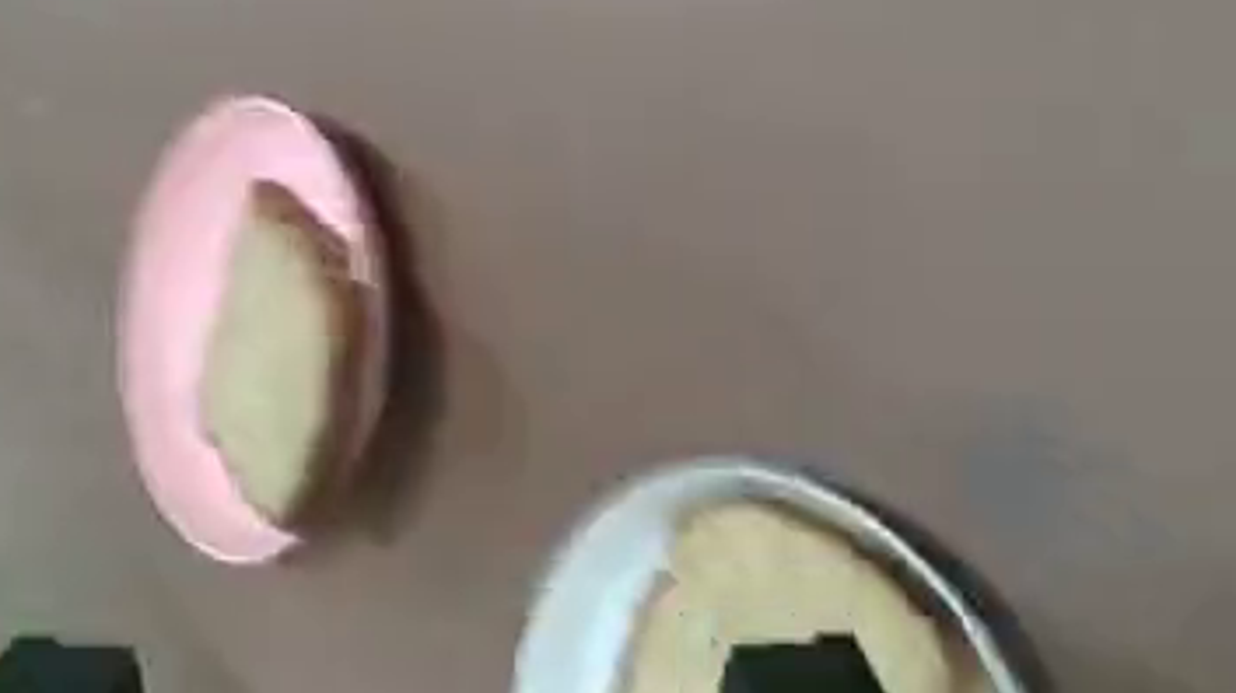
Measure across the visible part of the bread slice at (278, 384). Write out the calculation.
True span ~ 12.3 cm
Opposite edges: (260, 513), (304, 208)
Apparent span = sqrt((304 - 260)**2 + (513 - 208)**2) = 308 px
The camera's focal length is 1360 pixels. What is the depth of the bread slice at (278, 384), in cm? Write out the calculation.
Depth = focal length * true span / apparent span = 1360 * 12.3 / 308 = 54.3 cm
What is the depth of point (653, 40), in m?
0.447
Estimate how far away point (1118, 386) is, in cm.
32.4
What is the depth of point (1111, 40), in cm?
33.1
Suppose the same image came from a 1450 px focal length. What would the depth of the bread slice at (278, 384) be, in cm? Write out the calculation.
Depth = focal length * true span / apparent span = 1450 * 12.3 / 308 = 57.9 cm
